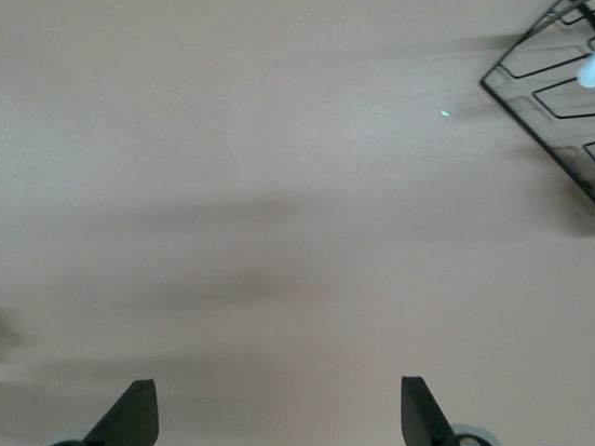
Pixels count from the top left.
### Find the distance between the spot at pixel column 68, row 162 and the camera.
0.523 m

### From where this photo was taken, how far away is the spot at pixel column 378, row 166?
0.499 m

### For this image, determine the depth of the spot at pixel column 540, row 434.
0.533 m

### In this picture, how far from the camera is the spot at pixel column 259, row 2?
0.481 m

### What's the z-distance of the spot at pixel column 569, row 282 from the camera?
0.503 m

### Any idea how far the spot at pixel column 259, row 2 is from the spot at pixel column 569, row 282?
0.500 m

